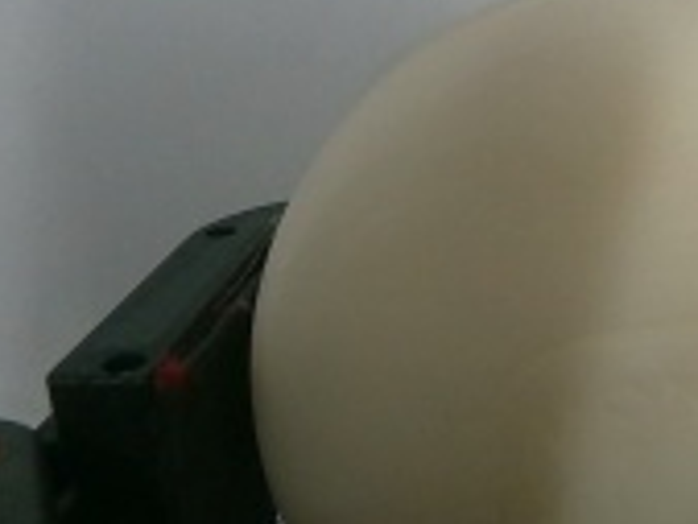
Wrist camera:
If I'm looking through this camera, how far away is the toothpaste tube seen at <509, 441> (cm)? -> No toothpaste tube in view.
Is the cream ball seen at <654, 348> less than 15 cm from the camera? Reply YES or NO. -> YES.
How far away does the surface at <303, 468> sit from the point where this was shot (cm)? -> 8.0
Work out how far the surface at <291, 237> is from the camera's viewpoint. Measure in cm. -> 7.9
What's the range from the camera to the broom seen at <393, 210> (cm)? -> No broom in view.
